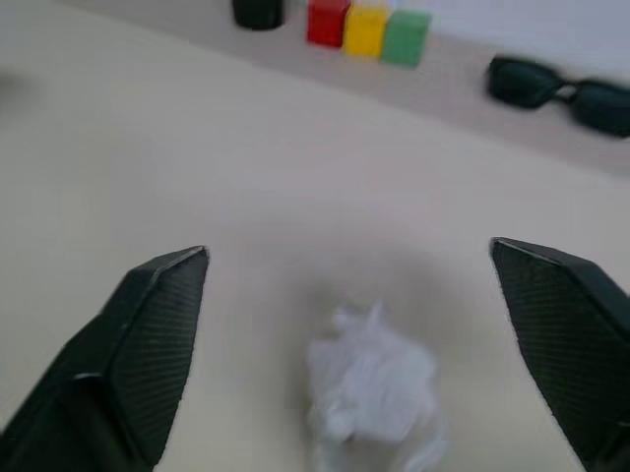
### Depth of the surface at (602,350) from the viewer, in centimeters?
The surface at (602,350) sits about 6.3 centimeters away.

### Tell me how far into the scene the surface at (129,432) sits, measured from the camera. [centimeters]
About 6.1 centimeters.

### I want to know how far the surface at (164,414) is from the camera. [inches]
Depth: 2.8 inches.

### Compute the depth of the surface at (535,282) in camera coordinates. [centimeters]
Looks like 8.2 centimeters.

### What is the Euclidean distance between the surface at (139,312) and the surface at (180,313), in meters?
Approximately 0.017 meters.

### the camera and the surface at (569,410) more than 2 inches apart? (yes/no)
Yes

